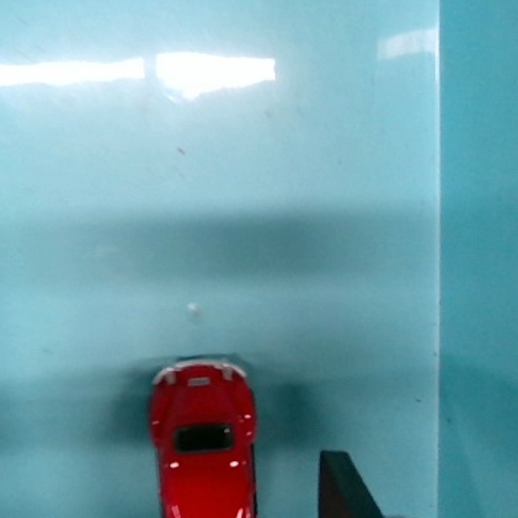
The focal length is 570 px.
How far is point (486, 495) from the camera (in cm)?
22.6
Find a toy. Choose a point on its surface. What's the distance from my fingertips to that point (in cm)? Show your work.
Where the fingertips would meet: pixel (158, 464), depth ≈ 16.4 cm
Toy: pixel (204, 492), depth ≈ 22.6 cm
Ahead = object depth - fingertip depth = 22.6 - 16.4 = 6.2 cm
Right of the fingertips ≈ 1.4 cm
Down from the fingertips ≈ 3.4 cm
Total distance = √(ahead² + right² + down²) = √(6.2² + 1.4² + 3.4²) = 7.2 cm
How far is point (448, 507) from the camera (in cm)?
25.9
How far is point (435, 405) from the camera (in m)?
0.262
